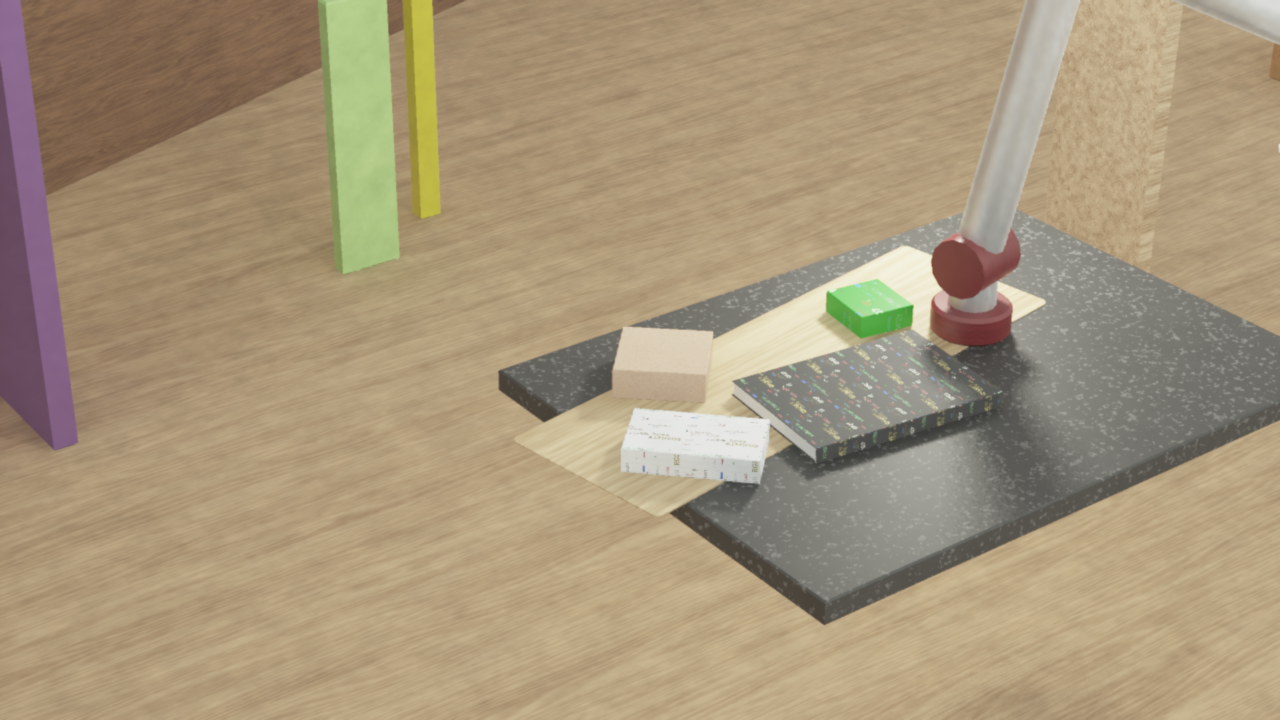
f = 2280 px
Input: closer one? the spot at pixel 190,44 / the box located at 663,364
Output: the box located at 663,364
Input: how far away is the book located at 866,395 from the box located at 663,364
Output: 0.2 m
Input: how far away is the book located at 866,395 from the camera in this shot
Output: 2.4 m
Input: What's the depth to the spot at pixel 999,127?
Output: 2.4 m
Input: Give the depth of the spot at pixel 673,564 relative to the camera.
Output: 3.6 m
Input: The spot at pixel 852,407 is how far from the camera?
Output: 2.4 m
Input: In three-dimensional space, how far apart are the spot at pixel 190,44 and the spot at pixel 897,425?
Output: 3.0 m
